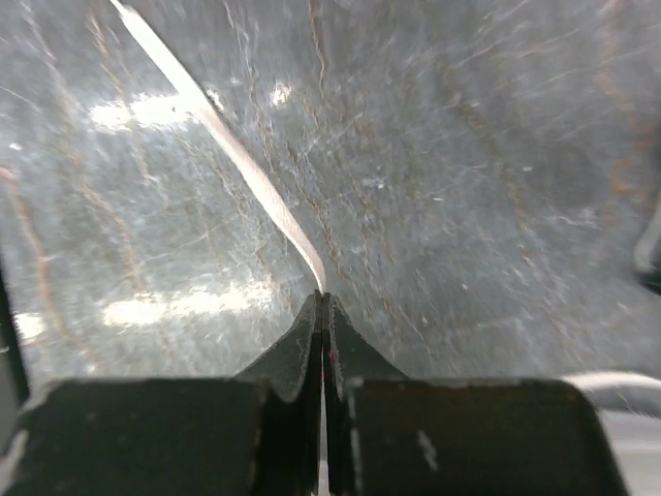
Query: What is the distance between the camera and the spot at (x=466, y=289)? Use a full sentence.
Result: From the viewpoint of this photo, the spot at (x=466, y=289) is 19.8 centimeters away.
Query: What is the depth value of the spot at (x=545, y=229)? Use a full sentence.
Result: The z-distance from the camera to the spot at (x=545, y=229) is 19.5 centimeters.
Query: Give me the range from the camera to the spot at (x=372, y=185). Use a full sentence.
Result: The distance from the camera to the spot at (x=372, y=185) is 18.9 centimeters.
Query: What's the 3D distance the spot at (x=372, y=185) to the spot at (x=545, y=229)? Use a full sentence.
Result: distance from the spot at (x=372, y=185) to the spot at (x=545, y=229) is roughly 8.8 centimeters
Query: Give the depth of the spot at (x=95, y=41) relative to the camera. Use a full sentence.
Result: The distance between the lens and the spot at (x=95, y=41) is 17.5 centimeters.
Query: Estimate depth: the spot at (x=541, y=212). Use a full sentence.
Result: The scene depth at the spot at (x=541, y=212) is 19.4 centimeters.
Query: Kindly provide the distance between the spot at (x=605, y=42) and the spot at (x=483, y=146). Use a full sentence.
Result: In the real scene, the spot at (x=605, y=42) and the spot at (x=483, y=146) are separated by 7.2 centimeters, point to point.
